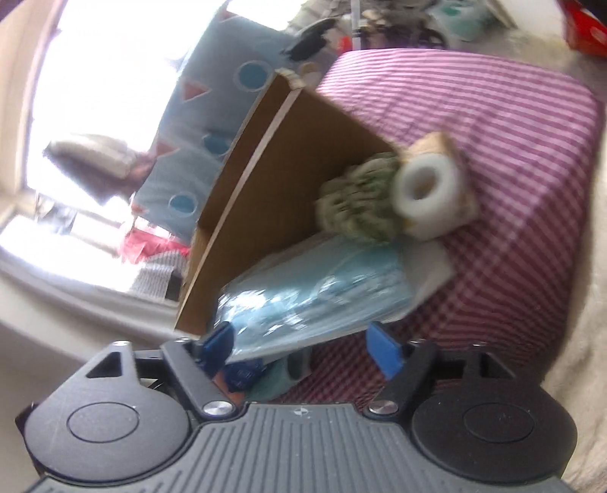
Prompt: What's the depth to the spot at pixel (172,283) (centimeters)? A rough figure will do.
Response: 152 centimeters

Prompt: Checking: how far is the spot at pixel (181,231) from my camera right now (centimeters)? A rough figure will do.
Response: 200 centimeters

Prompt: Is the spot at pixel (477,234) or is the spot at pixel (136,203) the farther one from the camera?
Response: the spot at pixel (136,203)

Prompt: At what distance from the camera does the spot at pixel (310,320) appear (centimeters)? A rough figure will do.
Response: 20 centimeters

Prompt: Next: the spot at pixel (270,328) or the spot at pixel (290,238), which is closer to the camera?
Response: the spot at pixel (270,328)

